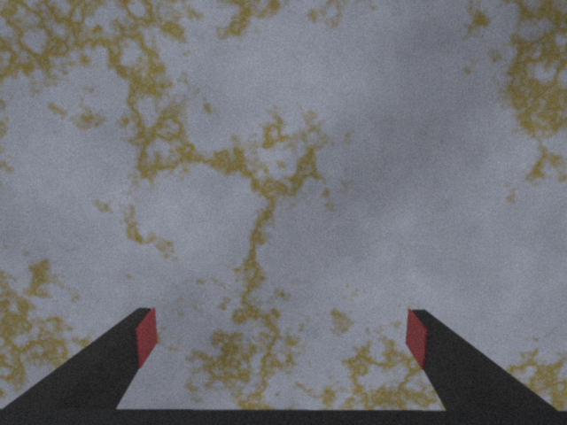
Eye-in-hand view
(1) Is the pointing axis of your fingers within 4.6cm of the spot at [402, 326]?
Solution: no
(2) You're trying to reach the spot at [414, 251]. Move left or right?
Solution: right
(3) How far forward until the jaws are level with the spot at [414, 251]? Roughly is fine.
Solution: ~11cm
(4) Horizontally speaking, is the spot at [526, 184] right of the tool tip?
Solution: yes
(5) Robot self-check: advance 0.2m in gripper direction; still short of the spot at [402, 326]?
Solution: no
